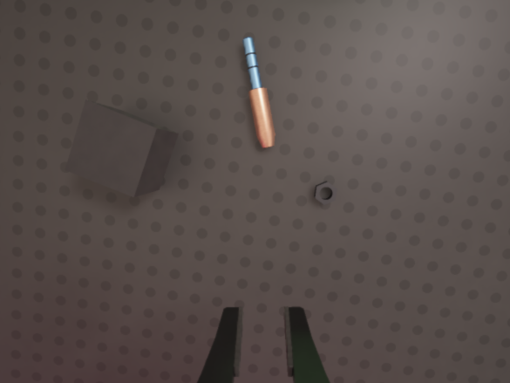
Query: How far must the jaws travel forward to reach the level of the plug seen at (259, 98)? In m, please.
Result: ~0.107 m
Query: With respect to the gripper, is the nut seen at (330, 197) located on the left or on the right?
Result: right
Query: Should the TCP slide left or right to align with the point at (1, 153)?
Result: left
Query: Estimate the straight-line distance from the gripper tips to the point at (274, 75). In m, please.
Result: ~0.142 m
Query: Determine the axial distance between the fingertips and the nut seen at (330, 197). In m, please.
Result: ~0.089 m
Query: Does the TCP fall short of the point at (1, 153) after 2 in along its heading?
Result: yep
